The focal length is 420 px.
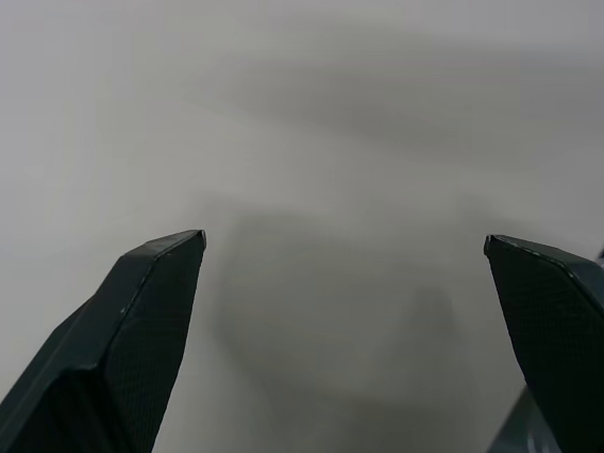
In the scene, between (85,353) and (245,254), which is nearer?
(85,353)

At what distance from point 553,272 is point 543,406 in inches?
0.92

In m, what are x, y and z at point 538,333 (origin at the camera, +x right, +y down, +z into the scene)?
(0.043, 0.020, 0.075)

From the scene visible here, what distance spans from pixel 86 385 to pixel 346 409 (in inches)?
2.33

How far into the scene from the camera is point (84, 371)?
0.187 feet

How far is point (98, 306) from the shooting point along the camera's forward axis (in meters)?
0.07

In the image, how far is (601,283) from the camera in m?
0.07

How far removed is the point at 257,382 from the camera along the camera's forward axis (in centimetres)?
9.8

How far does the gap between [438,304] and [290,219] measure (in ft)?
0.15

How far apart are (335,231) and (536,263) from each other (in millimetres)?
53

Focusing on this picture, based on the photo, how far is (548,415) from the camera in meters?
0.07

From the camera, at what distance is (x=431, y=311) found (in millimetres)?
105

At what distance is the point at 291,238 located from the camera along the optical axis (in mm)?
116

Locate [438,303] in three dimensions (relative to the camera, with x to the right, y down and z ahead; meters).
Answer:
(0.035, 0.020, 0.105)

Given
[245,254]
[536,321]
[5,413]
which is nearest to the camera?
[5,413]

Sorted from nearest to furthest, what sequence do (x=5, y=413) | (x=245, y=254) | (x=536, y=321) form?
(x=5, y=413) < (x=536, y=321) < (x=245, y=254)

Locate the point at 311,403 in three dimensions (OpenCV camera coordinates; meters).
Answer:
(0.002, 0.041, 0.097)

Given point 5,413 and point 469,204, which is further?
point 469,204

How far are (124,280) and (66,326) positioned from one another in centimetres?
1.1

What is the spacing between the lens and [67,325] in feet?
0.21

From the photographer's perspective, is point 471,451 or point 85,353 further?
point 471,451

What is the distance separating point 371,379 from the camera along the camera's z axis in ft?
0.33
